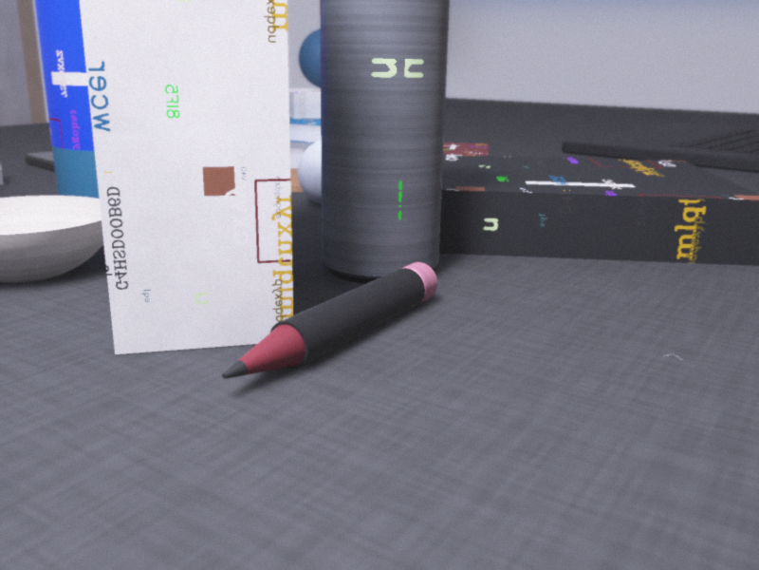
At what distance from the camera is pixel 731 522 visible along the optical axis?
0.155 metres

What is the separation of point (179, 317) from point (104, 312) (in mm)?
55

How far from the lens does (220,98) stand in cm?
21.8

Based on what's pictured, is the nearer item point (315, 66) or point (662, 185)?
point (662, 185)

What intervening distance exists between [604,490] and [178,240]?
0.143 meters

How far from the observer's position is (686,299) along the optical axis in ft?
0.982

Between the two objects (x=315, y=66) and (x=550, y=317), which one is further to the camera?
(x=315, y=66)

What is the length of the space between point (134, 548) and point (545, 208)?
26.0 cm

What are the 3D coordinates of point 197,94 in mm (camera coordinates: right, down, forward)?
(-54, -57, 216)

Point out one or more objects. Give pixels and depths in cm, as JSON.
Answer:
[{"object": "marker", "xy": [337, 321], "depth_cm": 23.4}]

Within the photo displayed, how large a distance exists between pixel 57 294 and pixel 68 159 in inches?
5.99

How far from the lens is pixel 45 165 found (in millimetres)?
593

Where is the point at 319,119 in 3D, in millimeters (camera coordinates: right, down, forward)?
(-56, -153, 673)

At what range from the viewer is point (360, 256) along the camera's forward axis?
0.305 metres

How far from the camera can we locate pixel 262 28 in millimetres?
215

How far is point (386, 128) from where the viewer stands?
0.288 meters

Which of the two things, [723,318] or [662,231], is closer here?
[723,318]

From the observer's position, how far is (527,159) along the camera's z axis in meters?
0.467
